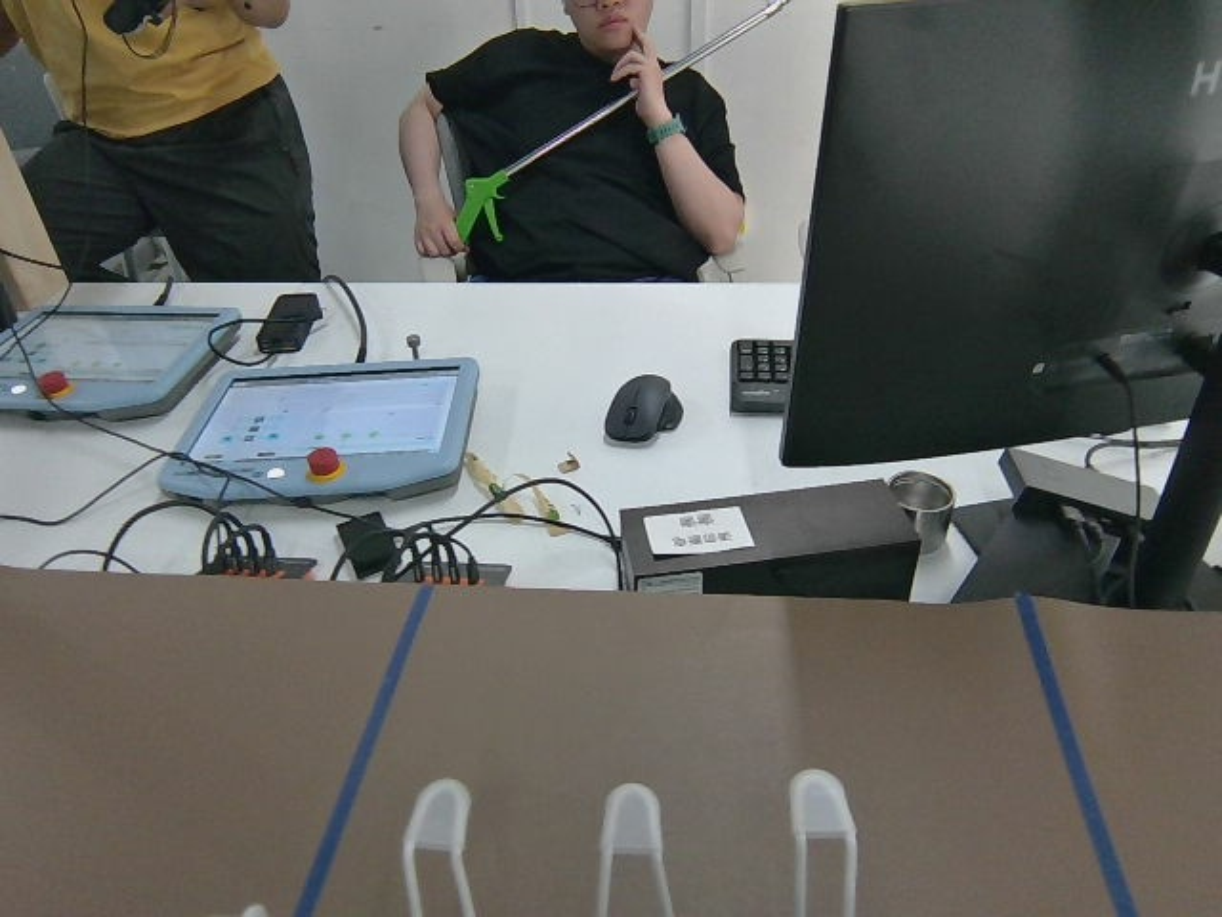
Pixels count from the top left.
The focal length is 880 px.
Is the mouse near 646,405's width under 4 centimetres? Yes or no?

No

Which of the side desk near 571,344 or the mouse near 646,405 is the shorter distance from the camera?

The mouse

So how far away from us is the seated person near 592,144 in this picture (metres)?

Approximately 1.547 metres

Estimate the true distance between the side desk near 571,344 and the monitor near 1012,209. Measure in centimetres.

Approximately 62.1 centimetres

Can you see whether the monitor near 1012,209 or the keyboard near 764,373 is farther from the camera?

The keyboard

